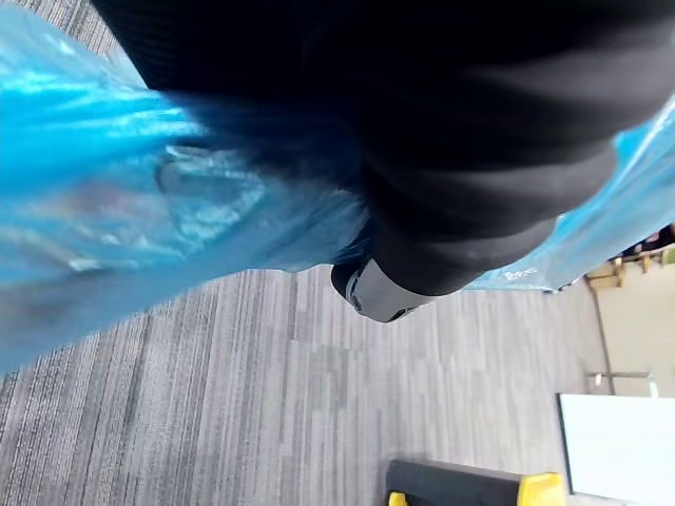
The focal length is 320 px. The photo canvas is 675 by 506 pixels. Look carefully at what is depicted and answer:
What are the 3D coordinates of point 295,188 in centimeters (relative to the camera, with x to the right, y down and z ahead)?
(-1.3, -1.9, 8.1)

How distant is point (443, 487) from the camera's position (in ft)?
3.117

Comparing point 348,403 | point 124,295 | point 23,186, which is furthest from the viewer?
point 348,403

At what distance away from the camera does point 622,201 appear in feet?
0.478

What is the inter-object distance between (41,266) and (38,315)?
14 millimetres

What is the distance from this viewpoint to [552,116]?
5.3 centimetres

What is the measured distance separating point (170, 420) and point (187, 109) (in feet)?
2.384

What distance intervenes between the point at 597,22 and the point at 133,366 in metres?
0.730

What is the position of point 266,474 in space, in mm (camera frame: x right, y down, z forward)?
(-191, 509, 764)

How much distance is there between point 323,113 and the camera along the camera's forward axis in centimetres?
7.1

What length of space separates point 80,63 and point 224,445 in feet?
2.616

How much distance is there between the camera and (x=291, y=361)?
2.833 ft

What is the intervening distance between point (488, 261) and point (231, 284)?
752mm

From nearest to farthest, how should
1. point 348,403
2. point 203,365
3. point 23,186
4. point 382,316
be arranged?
point 23,186 < point 382,316 < point 203,365 < point 348,403

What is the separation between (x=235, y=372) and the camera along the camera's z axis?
74.1 cm

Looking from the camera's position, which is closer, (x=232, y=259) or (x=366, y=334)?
(x=232, y=259)

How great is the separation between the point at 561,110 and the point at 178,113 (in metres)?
0.071

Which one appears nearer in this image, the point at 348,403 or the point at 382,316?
the point at 382,316

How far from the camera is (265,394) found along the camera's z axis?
2.594ft

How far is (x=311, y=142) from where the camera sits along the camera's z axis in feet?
0.246

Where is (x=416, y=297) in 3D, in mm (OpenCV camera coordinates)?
(23, 11, 102)

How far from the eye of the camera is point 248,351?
2.532ft

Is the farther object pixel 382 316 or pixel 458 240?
pixel 382 316
